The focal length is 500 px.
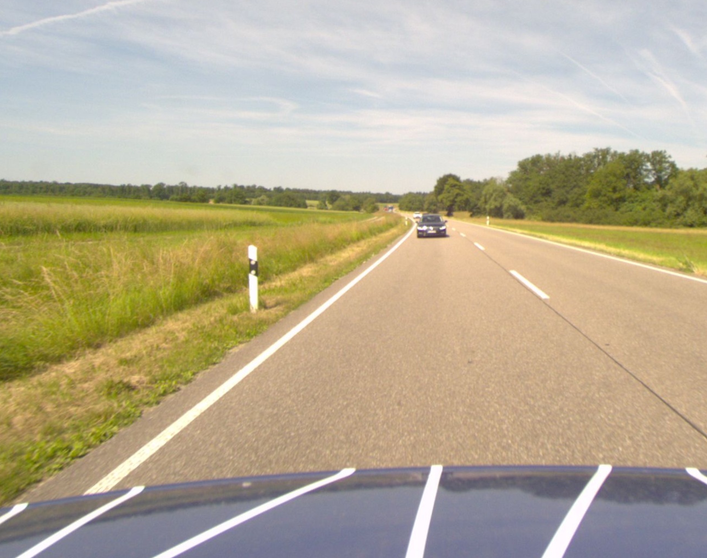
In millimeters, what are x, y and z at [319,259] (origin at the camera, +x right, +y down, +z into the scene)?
(-1054, -742, 18370)

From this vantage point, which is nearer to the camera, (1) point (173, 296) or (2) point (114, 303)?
(2) point (114, 303)

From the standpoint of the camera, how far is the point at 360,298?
33.0 feet

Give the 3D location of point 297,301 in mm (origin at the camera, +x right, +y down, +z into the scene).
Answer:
(-938, 407, 9748)

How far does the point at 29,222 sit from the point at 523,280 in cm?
1647

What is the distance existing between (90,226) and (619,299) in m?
20.0

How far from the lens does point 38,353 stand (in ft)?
21.6

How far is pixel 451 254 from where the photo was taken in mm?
18555

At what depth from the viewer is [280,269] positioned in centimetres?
1452

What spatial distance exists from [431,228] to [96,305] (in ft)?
76.7

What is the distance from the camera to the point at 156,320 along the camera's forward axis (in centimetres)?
838

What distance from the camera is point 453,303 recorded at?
901 centimetres

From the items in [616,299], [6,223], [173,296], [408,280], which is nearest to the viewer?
[616,299]

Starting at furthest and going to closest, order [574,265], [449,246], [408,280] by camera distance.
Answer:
[449,246]
[574,265]
[408,280]

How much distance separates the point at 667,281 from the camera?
10.4 metres

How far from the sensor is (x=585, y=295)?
9044 millimetres

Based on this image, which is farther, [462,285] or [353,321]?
[462,285]

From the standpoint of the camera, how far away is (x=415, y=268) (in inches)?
588

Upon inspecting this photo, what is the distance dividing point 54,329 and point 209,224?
24.5 metres

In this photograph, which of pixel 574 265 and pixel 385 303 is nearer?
pixel 385 303

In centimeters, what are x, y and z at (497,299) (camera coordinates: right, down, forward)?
(273, 39, 904)

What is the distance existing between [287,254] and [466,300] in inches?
327

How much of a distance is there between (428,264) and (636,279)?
21.1 feet
